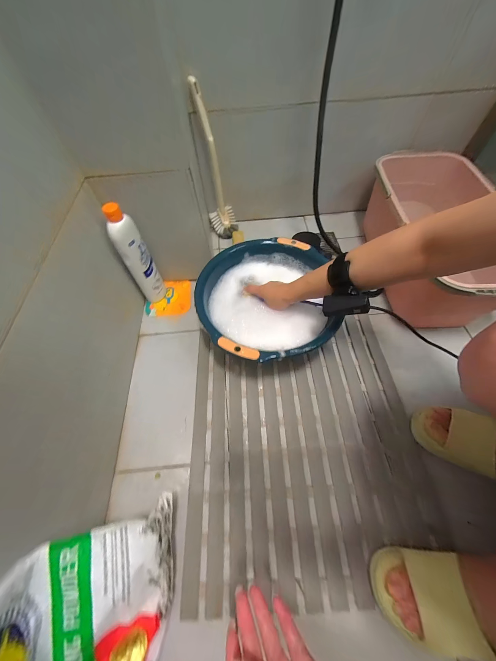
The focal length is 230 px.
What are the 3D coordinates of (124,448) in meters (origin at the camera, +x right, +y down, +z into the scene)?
(-0.246, 0.236, 0.468)

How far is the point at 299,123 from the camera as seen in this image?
2.081 ft

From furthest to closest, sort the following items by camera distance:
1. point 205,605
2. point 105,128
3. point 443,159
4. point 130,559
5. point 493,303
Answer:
1. point 443,159
2. point 493,303
3. point 105,128
4. point 205,605
5. point 130,559

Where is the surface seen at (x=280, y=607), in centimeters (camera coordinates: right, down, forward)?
(3.4, 28.3, 23.9)

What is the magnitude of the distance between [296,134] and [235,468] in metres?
0.872

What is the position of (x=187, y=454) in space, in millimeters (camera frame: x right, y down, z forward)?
(-120, 246, 463)

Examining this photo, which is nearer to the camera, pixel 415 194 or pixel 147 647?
pixel 147 647

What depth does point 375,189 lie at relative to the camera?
69.4cm

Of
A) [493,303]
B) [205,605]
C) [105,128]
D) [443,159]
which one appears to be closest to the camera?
[205,605]

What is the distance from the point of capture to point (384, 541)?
0.389 m

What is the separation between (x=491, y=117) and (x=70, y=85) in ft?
3.173

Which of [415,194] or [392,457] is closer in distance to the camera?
[392,457]

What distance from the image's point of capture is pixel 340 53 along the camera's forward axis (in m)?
0.449

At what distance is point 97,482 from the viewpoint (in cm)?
41.9

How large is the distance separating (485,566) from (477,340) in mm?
328

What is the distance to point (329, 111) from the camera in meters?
0.608

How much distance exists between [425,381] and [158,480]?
59.9 centimetres

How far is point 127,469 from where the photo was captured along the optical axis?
44.7 cm

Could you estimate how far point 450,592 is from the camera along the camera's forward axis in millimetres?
317

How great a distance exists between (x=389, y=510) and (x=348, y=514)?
0.242 ft

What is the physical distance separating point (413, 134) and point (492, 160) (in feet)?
0.824

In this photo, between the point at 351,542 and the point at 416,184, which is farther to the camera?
the point at 416,184

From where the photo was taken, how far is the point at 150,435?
480mm
